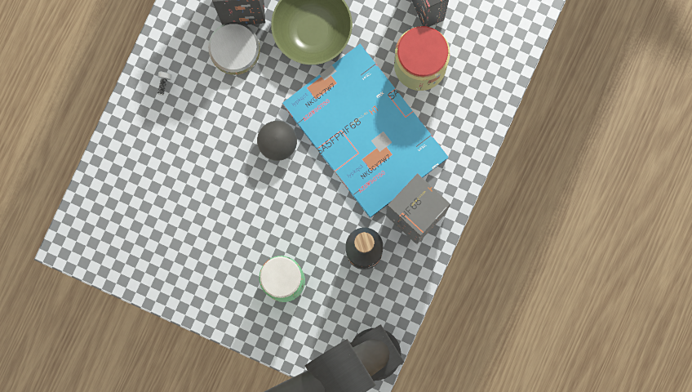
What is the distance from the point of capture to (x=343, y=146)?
2893 mm

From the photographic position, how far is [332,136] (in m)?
2.895

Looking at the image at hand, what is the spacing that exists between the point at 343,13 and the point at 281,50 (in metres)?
0.125

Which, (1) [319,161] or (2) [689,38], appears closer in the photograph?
(1) [319,161]

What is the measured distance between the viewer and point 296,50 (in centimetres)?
291.6

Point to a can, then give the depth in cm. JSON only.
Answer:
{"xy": [233, 48], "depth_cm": 289.4}

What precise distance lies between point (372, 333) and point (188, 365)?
3.088ft

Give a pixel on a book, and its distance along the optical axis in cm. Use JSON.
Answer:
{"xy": [364, 130], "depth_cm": 289.5}

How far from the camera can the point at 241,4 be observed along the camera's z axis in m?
2.769

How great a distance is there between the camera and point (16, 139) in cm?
365.1

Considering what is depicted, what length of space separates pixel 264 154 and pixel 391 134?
21.4 centimetres

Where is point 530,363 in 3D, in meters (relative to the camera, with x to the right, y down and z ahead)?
(0.381, 0.347, 3.595)

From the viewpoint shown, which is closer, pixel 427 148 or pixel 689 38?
pixel 427 148

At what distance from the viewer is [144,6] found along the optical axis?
12.057 ft

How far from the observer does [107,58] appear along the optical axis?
366.5 cm

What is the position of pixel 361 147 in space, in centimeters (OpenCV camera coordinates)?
(2.5, -8.1, 289.2)

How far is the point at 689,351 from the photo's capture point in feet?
11.791

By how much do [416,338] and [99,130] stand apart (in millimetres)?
972
